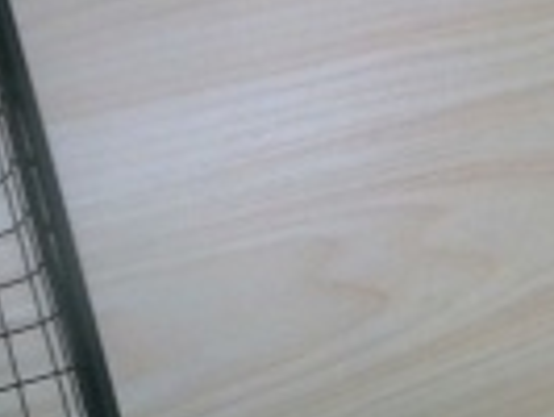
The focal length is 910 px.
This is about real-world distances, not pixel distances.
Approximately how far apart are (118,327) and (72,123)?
66mm

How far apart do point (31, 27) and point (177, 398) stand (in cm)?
12.6

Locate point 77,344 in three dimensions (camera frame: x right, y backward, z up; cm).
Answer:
(-3.4, -15.2, -2.3)

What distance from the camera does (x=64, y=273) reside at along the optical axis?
0.15 m

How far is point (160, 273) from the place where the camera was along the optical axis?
283 millimetres

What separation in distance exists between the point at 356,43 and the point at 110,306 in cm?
12.4

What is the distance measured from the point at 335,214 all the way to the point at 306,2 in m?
0.07

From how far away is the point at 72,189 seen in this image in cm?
28.0

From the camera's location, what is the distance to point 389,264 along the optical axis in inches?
12.05

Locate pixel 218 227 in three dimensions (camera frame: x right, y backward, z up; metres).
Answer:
(-0.020, -0.291, -0.006)

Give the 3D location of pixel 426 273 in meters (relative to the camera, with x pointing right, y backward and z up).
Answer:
(0.047, -0.309, -0.020)

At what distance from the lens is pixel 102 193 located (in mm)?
282

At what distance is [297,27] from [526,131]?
87 mm

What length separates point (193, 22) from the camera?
302 mm

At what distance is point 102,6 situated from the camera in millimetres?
293

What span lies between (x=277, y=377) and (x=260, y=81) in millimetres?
96

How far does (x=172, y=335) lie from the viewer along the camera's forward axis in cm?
28.1

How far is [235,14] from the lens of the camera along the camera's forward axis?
1.007 feet
